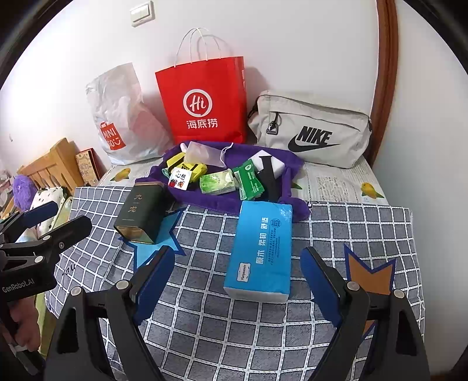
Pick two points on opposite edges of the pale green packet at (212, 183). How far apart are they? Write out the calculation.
Actual span: about 7.5 cm
Endpoints: (200, 187), (233, 179)
Span in pixels = sqrt((233 - 200)^2 + (187 - 179)^2) = 34 px
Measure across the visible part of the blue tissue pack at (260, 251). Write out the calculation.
Actual span: about 8.4 cm
Endpoints: (232, 249), (291, 254)
Span in pixels = sqrt((291 - 232)^2 + (254 - 249)^2) = 59 px
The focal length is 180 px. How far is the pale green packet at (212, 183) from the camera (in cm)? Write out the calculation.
Distance = focal length * actual span / span in pixels = 180 * 7.5 / 34 = 39.7 cm
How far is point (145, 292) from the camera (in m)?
0.069
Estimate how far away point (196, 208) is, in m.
0.382
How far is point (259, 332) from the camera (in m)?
0.210
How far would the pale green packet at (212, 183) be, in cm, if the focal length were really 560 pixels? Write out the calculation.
Distance = focal length * actual span / span in pixels = 560 * 7.5 / 34 = 123.5 cm
